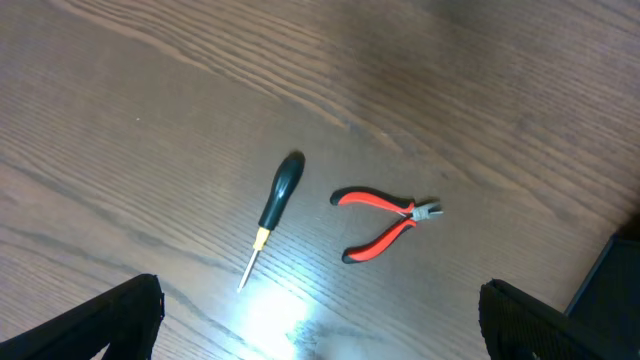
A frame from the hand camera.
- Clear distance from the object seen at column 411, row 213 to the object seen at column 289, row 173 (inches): 1.4
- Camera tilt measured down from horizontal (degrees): 84
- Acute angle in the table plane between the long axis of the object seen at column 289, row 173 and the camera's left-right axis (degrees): 63
